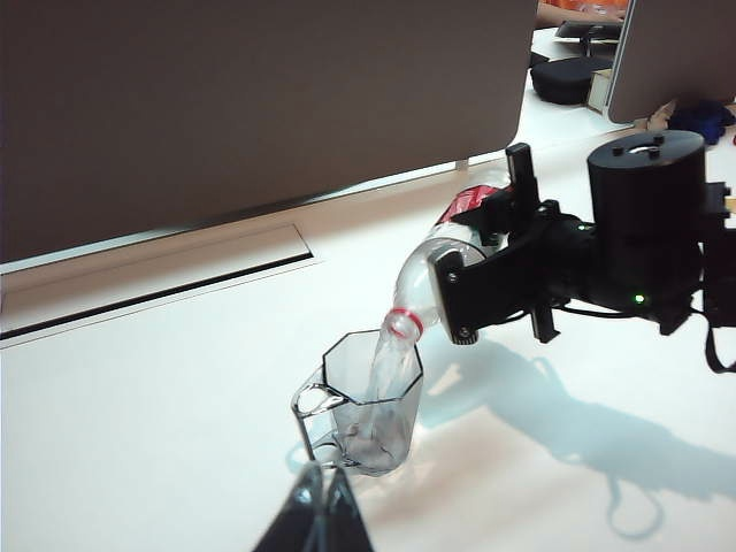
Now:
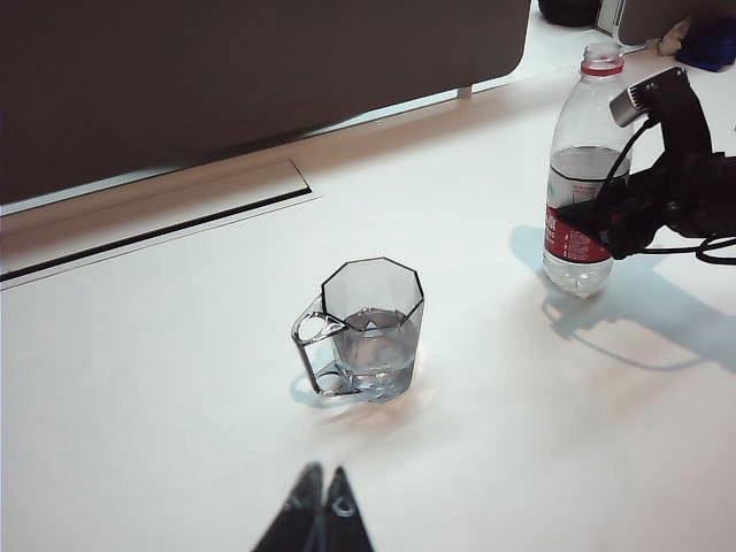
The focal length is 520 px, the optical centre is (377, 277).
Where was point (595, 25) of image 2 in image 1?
[586, 104]
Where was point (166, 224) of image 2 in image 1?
[169, 286]
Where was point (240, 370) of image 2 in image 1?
[237, 438]
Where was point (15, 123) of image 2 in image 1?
[30, 186]
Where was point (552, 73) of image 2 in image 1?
[545, 148]
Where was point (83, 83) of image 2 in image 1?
[99, 150]
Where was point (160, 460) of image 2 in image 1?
[152, 532]
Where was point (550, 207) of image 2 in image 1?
hidden
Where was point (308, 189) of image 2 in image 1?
[310, 253]
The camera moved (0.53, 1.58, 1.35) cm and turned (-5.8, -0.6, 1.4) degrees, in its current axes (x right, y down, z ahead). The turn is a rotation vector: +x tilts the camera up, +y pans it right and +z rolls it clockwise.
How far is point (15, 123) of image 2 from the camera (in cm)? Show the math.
Match in image 1: (30, 186)
Lens distortion: small
Corrected for the turn = (30, 186) rotated by (5.8, 0.6, -1.4) degrees = (27, 140)
Disparity in y = 140 - 123 = 17 px
Pixels from centre = 140 - 277 = -137 px
Depth = (focal length * move down - pixels from centre * move ahead) / disparity = (520 * 1.58 - (-137) * 1.35) / 17 = (821.6 - (-184.95)) / 17 = 1006.55 / 17 = 59.2 cm
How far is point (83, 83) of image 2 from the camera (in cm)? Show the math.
Match in image 1: (99, 150)
Lens distortion: small
Corrected for the turn = (99, 150) rotated by (5.8, 0.6, -1.4) degrees = (94, 101)
Disparity in y = 101 - 83 = 18 px
Pixels from centre = 101 - 277 = -176 px
Depth = (focal length * move down - pixels from centre * move ahead) / disparity = (520 * 1.58 - (-176) * 1.35) / 18 = (821.6 - (-237.6)) / 18 = 1059.2 / 18 = 58.8 cm
